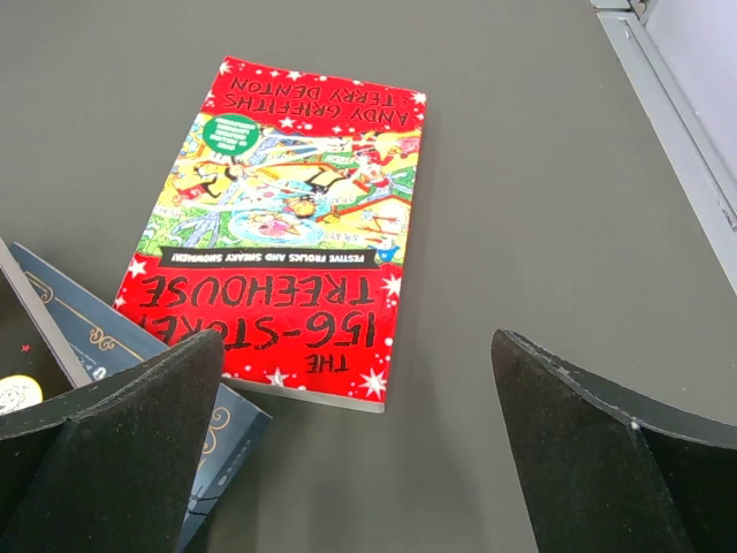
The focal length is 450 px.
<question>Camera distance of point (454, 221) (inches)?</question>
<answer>10.2 inches</answer>
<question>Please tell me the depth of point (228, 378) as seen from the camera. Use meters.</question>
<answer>0.192 meters</answer>
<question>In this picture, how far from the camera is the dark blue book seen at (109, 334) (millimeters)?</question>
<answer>182 millimeters</answer>
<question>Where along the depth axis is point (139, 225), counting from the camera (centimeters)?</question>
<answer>24.8 centimeters</answer>
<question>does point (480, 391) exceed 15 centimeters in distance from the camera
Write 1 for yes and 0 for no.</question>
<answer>1</answer>
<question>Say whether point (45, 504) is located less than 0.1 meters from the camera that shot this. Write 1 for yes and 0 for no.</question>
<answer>1</answer>
